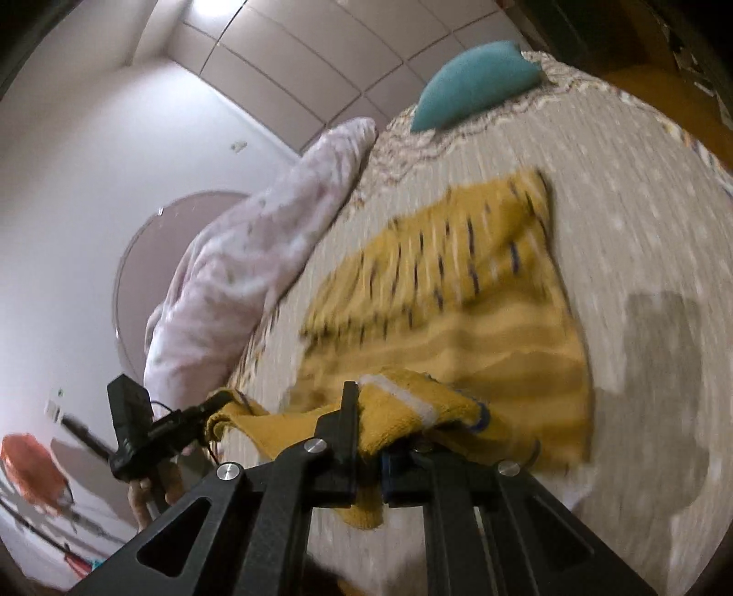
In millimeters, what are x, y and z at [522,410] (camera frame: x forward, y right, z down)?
(164, 111, 65)

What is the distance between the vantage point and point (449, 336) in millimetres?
232

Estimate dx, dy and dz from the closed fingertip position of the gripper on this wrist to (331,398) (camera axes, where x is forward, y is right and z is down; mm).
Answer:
(207, -38, 65)

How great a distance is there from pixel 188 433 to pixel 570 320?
0.42 meters

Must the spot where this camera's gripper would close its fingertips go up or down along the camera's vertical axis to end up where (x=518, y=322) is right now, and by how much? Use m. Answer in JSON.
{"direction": "up", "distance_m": 0.031}

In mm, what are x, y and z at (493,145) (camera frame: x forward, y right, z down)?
(400, 239, -308)

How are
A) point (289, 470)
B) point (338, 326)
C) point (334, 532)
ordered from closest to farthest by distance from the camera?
point (289, 470)
point (334, 532)
point (338, 326)

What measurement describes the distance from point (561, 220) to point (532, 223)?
0.04 m

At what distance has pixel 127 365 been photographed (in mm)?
1073

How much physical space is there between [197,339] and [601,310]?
841 millimetres

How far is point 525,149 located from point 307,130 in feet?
7.42

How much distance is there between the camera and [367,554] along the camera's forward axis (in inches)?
7.16

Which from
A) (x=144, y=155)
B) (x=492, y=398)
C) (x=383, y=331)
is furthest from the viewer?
(x=144, y=155)

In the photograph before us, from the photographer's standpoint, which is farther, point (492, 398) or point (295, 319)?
point (295, 319)

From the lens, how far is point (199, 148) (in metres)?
1.59

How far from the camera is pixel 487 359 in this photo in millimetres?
200

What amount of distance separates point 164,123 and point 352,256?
7.367 feet

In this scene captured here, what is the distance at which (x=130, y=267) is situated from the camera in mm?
1174

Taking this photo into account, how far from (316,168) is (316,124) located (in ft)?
5.06

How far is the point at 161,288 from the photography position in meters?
1.28

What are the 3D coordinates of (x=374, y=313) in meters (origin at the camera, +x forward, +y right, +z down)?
(0.349, 0.017, -0.002)

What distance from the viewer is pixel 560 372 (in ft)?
0.50

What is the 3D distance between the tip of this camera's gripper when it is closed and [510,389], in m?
0.12

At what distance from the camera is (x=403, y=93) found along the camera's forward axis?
1590mm

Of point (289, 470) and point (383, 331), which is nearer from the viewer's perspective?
point (289, 470)

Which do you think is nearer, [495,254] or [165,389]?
[495,254]

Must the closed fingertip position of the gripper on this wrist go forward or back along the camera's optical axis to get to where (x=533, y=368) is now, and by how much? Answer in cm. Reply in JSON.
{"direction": "forward", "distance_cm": 4.0}
